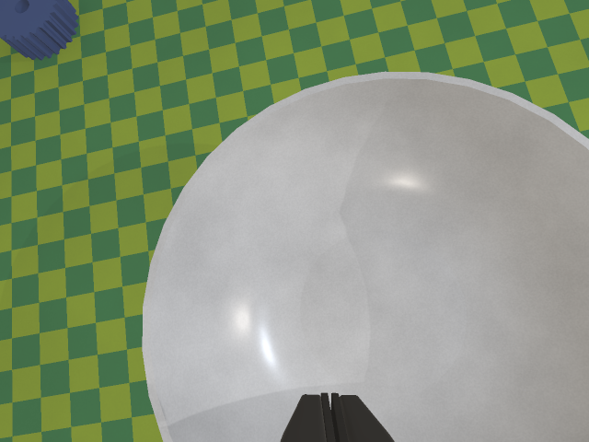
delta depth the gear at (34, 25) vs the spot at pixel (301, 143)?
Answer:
About 50 millimeters
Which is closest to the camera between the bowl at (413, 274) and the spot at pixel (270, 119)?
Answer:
The spot at pixel (270, 119)
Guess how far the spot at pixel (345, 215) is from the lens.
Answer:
About 189 millimeters
